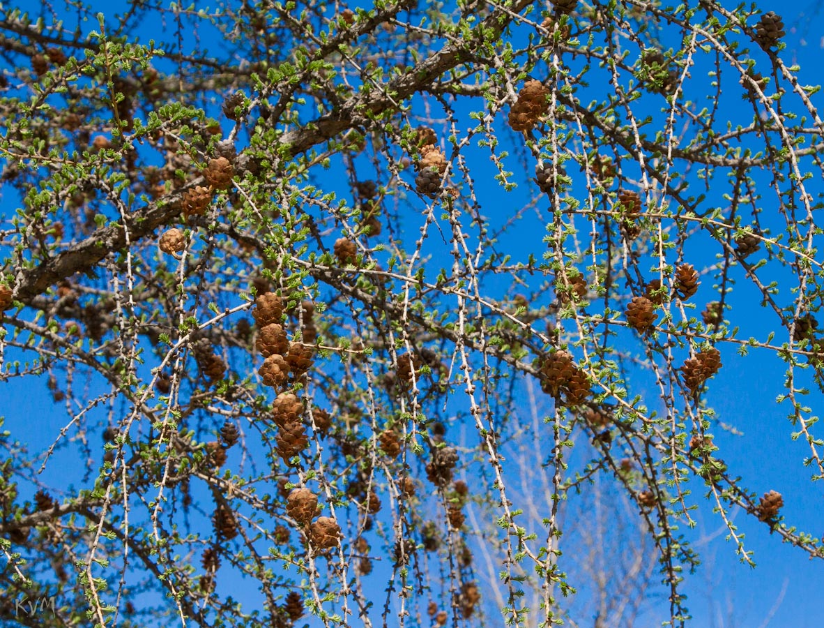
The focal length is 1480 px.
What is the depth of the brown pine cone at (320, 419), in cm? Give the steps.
Edge pixels: (322, 408), (322, 433)
Real size ≈ 2.1 cm
Apparent size = 433 − 408 = 25 px
Depth = focal length × real size / apparent size = 1480 × 2.1 / 25 = 124.3 cm
